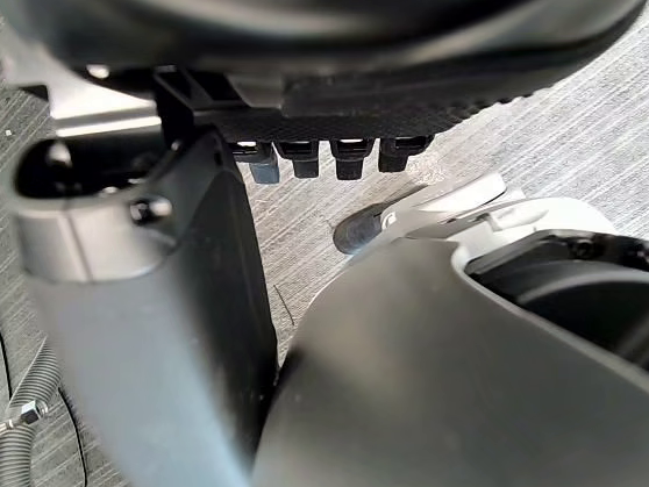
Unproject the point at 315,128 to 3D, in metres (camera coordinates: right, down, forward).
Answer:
(-0.002, -0.028, 0.086)

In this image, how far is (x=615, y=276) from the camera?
0.072 meters

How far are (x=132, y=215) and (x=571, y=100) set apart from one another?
717mm

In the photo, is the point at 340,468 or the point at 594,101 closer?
the point at 340,468

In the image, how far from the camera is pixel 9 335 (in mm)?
790

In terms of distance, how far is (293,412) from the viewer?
2.58 inches

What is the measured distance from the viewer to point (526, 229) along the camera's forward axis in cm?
15.5

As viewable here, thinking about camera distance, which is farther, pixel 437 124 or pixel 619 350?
pixel 437 124

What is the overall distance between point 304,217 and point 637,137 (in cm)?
57.5

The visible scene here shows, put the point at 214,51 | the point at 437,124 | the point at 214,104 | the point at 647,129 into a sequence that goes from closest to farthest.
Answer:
the point at 214,51
the point at 214,104
the point at 437,124
the point at 647,129

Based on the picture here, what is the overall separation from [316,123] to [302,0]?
4.2cm

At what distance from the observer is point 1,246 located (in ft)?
2.492

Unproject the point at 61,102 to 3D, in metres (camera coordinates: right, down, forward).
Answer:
(-0.036, -0.019, 0.048)

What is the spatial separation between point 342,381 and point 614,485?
0.039 meters

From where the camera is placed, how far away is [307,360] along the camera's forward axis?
72 millimetres

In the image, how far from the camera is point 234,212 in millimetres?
63

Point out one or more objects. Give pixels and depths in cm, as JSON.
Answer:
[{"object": "grey floor", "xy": [642, 97], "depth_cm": 55.9}]

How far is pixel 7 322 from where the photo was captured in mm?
786
